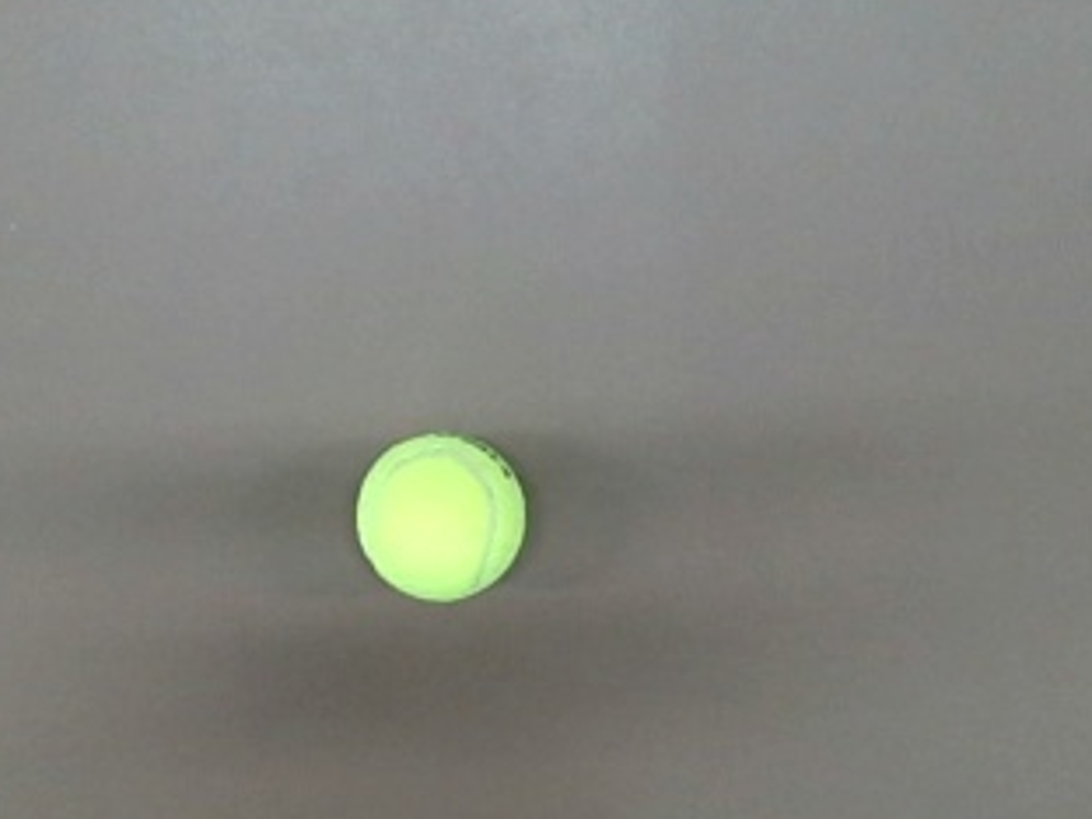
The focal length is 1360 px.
I'm about to grab the yellow-green tennis ball. How wide is it? (Unit: centimeters) Reply in plain English.
Answer: My estimate is 6 cm.
